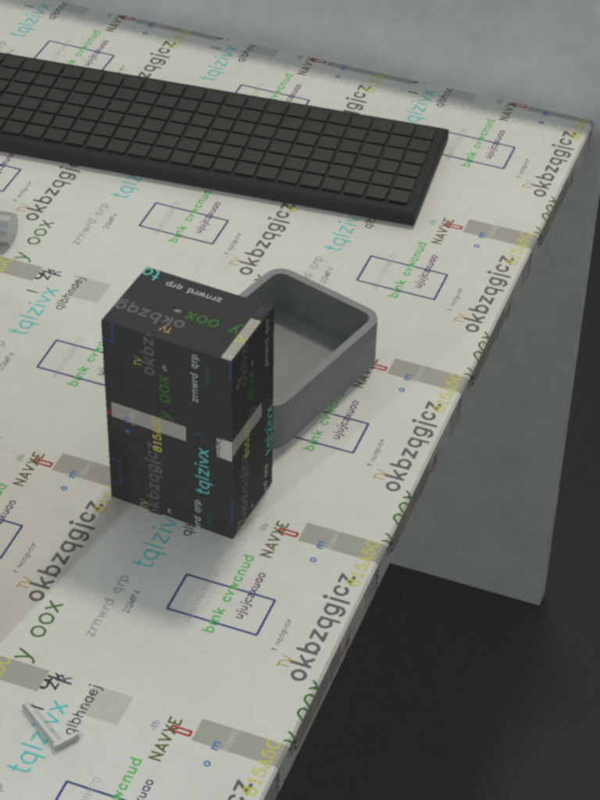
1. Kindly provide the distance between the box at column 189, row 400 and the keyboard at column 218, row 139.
1.5ft
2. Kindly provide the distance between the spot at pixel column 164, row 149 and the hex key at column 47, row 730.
2.0ft
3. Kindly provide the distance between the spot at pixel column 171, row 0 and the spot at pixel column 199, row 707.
2.7ft
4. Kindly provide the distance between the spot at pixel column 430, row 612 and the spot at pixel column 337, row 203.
2.2ft
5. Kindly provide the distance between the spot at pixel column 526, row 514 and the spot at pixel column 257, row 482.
2.5ft
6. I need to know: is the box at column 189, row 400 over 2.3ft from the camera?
yes
